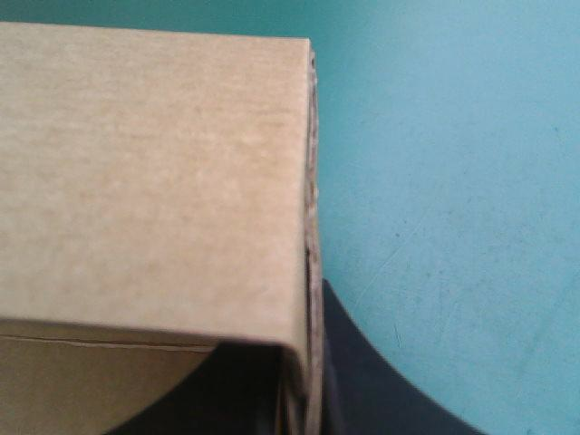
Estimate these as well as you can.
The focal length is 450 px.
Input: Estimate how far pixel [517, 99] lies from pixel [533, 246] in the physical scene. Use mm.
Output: 86 mm
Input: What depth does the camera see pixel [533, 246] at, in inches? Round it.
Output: 9 in
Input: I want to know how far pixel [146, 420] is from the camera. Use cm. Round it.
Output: 6 cm
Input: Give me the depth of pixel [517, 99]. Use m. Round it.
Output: 0.26 m
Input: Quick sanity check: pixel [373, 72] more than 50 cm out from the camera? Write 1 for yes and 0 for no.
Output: 0
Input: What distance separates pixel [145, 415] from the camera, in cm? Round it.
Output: 6 cm
